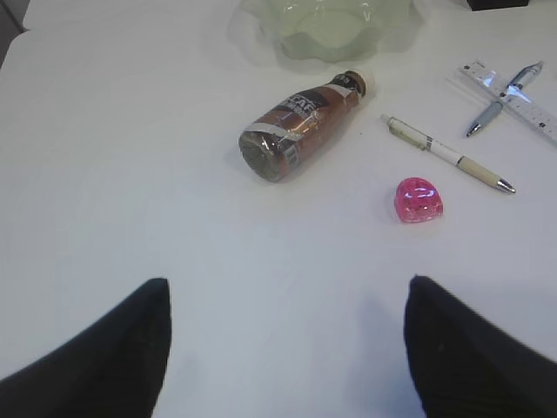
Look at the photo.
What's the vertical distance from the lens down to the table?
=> 337 mm
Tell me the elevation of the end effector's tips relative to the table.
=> 222 mm
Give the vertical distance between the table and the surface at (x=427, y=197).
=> 18 mm
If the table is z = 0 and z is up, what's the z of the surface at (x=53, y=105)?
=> 0 mm
